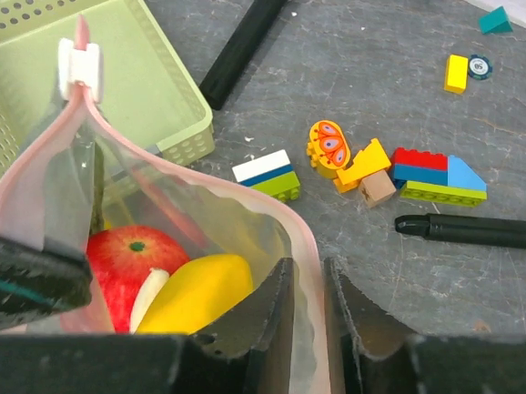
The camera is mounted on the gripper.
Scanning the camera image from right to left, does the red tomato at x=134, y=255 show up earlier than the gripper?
no
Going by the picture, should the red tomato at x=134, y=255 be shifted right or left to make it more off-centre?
left
